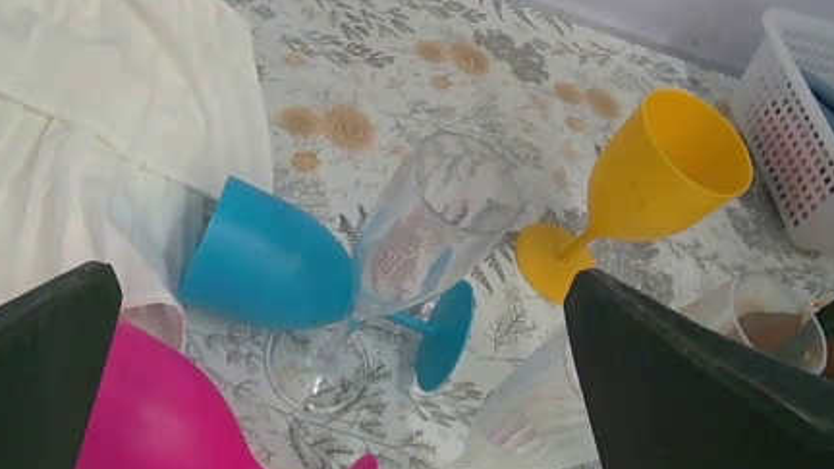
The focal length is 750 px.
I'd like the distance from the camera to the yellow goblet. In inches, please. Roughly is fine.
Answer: About 19 inches from the camera.
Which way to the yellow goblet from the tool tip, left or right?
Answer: Looks like right.
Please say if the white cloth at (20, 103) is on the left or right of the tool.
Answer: I'd say left.
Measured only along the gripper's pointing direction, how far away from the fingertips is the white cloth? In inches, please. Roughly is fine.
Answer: Roughly 10 inches.
